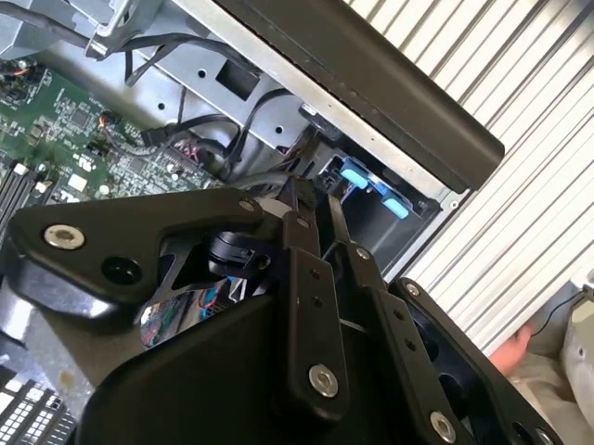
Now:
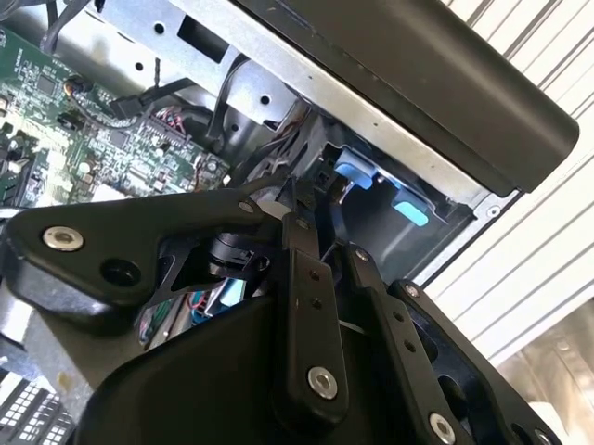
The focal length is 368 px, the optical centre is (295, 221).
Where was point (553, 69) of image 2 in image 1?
[488, 121]
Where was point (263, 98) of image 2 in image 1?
[277, 129]
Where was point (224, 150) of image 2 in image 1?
[229, 177]
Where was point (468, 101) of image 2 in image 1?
[433, 125]
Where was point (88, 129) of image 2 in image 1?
[111, 156]
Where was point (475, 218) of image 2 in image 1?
[441, 209]
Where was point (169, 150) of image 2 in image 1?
[181, 176]
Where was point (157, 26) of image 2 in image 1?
[200, 72]
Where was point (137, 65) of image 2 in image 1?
[160, 105]
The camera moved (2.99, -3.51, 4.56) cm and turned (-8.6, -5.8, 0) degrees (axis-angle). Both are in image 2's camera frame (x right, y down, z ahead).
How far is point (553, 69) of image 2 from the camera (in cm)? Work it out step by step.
Same point in image 1: (488, 121)
Lens distortion: small
Corrected for the turn = (488, 121) rotated by (8.6, 5.8, 0) degrees = (551, 50)
Parallax in y = 50 - 69 = -19 px
Pixels from centre = 50 - 221 = -171 px
Depth = (focal length * move down - pixels from centre * move ahead) / parallax = (368 * (-3.51) - (-171) * 4.56) / (-19) = (-1291.68 - (-779.76)) / (-19) = -511.92 / (-19) = 26.9 cm
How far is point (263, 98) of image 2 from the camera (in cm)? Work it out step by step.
Same point in image 1: (277, 129)
Lens distortion: small
Corrected for the turn = (277, 129) rotated by (8.6, 5.8, 0) degrees = (314, 67)
Parallax in x = 314 - 263 = 51 px
Pixels from centre = 314 - 295 = 19 px
Depth = (focal length * move right - pixels from centre * move ahead) / parallax = (368 * 2.99 - 19 * 4.56) / 51 = (1100.32 - 86.64) / 51 = 1013.68 / 51 = 19.9 cm
